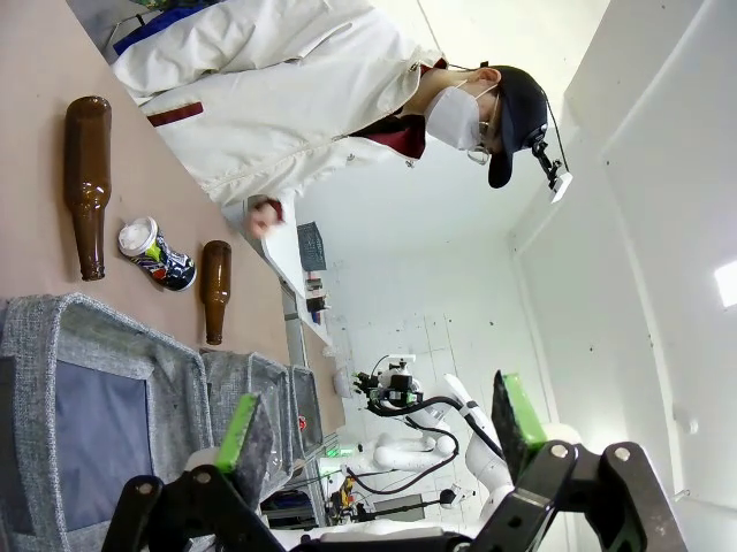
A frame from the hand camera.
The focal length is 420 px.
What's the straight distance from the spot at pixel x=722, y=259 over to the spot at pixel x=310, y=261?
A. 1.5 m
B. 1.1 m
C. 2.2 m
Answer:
C.
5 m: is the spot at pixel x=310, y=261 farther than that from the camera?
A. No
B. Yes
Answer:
A.
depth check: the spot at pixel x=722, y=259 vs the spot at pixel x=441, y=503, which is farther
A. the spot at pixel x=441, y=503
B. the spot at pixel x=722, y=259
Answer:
A.
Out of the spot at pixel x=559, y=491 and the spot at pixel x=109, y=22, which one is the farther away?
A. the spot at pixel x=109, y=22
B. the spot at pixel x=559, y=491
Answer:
A.
